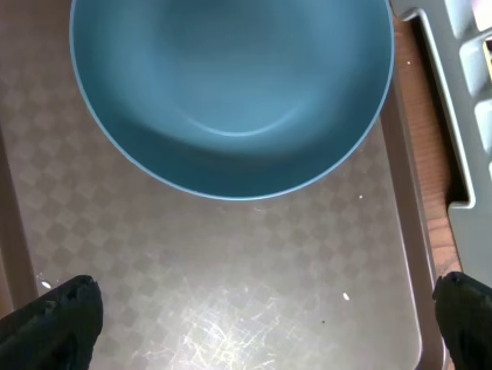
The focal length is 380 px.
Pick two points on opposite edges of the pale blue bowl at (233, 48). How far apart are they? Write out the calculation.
Physical size ≈ 19.6 cm
Opposite edges: (76, 74), (390, 74)
Size in the image = 390 − 76 = 314 px
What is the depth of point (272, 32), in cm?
28.7
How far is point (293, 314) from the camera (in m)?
0.29
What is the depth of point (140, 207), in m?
0.27
